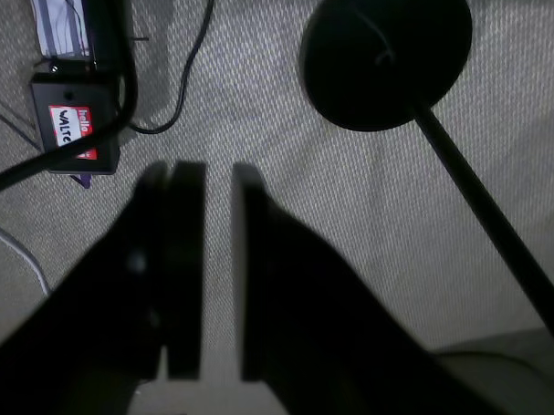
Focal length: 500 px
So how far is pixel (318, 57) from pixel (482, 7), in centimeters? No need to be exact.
21 centimeters
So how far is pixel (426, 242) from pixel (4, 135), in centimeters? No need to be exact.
71 centimeters
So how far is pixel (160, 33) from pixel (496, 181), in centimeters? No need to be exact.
56 centimeters
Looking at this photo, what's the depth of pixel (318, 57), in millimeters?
668 millimeters
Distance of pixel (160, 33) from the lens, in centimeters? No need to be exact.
63 centimeters
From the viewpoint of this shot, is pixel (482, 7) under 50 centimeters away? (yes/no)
no
